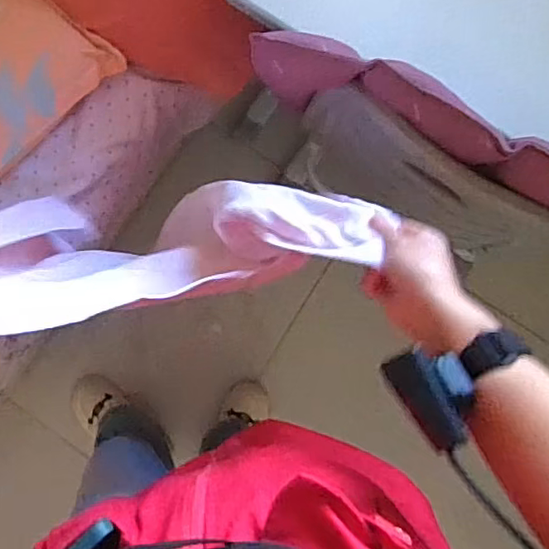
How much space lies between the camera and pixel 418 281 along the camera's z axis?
48.5cm

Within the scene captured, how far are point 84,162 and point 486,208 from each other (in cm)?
57.1

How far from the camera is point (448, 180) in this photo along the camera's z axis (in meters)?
0.711

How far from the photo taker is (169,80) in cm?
88.8

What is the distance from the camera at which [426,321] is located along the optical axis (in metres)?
0.482

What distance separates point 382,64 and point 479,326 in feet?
1.153

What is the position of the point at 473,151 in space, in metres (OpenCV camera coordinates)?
(0.226, -0.148, 0.682)

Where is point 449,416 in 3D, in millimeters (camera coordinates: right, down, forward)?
(119, 93, 439)

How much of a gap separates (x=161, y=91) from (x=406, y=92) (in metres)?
0.411

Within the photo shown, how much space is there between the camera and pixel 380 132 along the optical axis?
746 millimetres

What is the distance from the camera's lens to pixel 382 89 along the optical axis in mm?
683

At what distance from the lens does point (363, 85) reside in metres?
0.699

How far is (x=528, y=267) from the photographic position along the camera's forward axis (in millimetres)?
1442

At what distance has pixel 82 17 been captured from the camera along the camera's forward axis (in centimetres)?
82.9

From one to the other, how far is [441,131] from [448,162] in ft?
0.134

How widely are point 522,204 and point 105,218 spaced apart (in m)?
0.608

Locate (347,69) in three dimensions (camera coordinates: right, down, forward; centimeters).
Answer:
(8.9, -25.8, 69.9)
